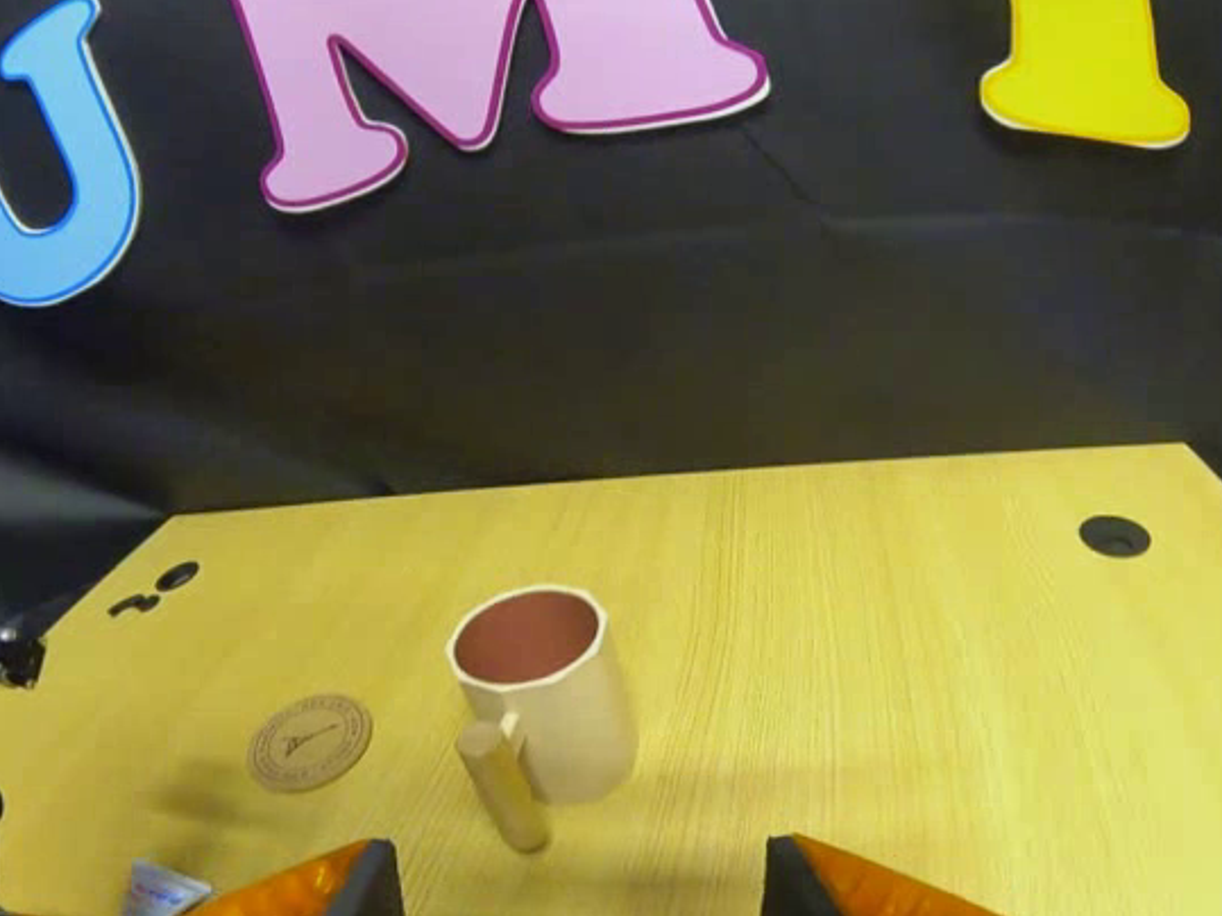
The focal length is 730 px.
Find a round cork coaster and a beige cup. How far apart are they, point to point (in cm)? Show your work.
Round cork coaster: pixel (309, 742), depth ≈ 43.9 cm
Beige cup: pixel (531, 656), depth ≈ 37.9 cm
Offset across the image ≈ 17.0 cm
Depth offset = 43.9 - 37.9 = 6.0 cm
Total distance = sqrt(offset across the image^2 + depth offset^2) = sqrt(17.0^2 + 6.0^2) = 18.0 cm
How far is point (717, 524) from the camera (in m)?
0.551
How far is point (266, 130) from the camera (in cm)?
41.6
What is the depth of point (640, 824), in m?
0.333
